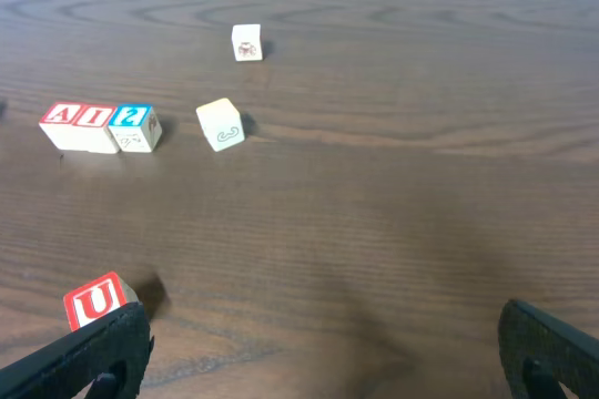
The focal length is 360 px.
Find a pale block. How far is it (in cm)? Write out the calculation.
Position in the image: (135, 128)
Edge pixels: (109, 128), (161, 128)
Apparent size = 161 - 109 = 52 px
Real size ≈ 4.3 cm
Distance from the camera = focal length * real size / apparent size = 360 * 4.3 / 52 = 29.8 cm
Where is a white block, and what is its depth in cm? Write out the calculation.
Position in the image: (246, 32)
Edge pixels: (232, 42), (261, 42)
Apparent size = 261 - 232 = 29 px
Real size ≈ 3.2 cm
Distance from the camera = focal length * real size / apparent size = 360 * 3.2 / 29 = 39.7 cm
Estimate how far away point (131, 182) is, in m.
0.30
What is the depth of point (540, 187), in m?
0.29
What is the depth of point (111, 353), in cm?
8.2
